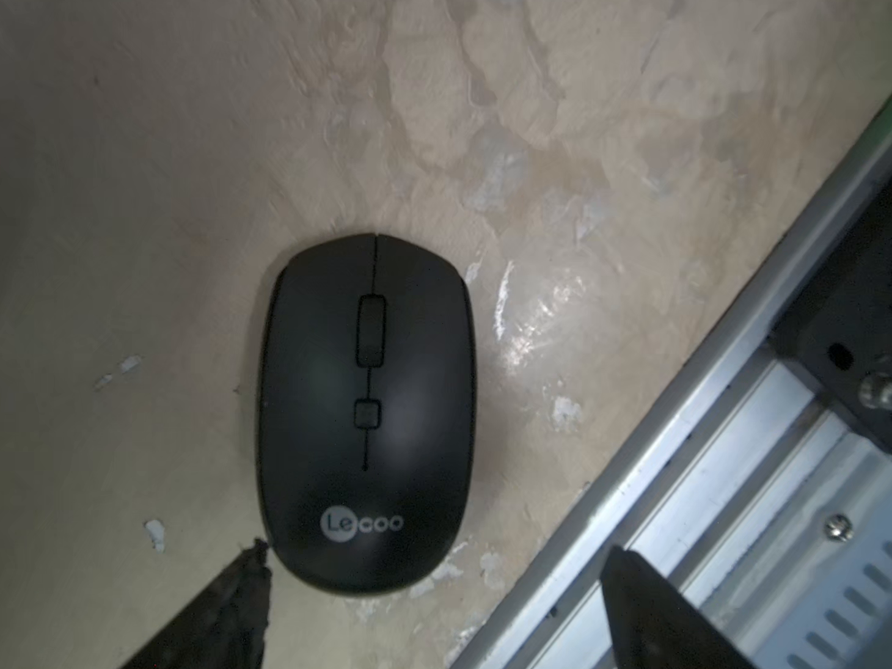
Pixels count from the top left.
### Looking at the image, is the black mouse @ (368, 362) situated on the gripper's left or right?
left

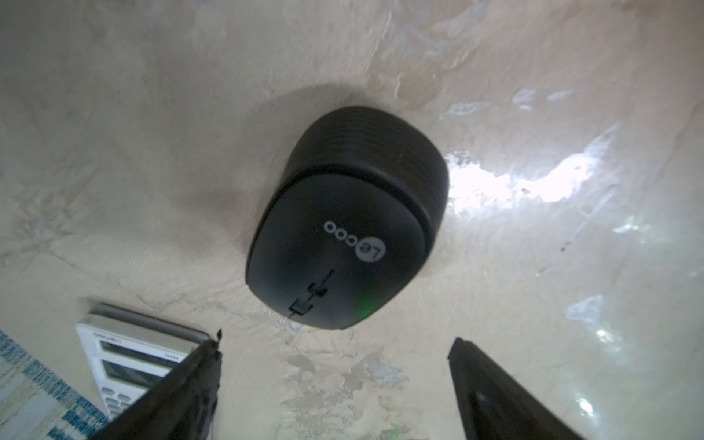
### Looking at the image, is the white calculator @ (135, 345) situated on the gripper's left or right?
left

